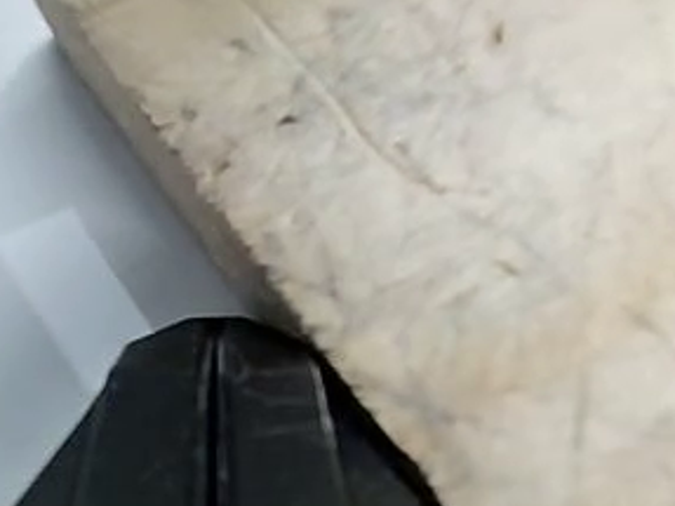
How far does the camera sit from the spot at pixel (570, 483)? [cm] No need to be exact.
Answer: around 7 cm
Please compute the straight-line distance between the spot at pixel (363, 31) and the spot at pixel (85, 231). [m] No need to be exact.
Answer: around 0.05 m
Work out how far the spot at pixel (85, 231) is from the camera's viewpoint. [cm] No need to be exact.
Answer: around 11 cm
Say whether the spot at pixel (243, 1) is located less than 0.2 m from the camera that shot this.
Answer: yes
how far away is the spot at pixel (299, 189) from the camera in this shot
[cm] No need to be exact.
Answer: around 8 cm
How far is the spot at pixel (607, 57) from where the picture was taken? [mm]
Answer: around 86 mm
